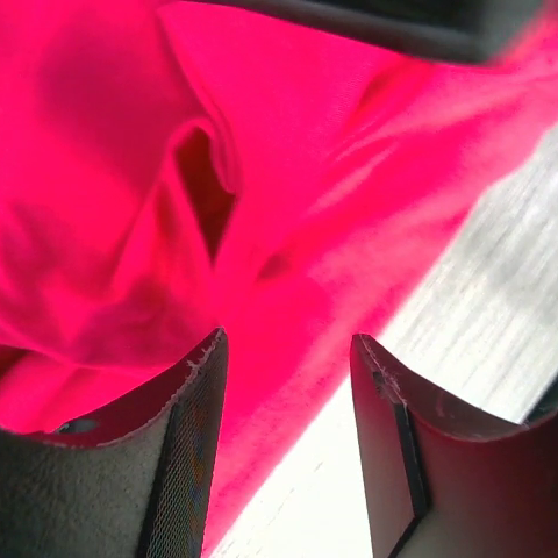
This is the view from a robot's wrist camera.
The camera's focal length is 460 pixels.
Query: my fingertips and the red cloth @ 104,130: how far apart, in millimetres? Leave out the unit.
Result: 87
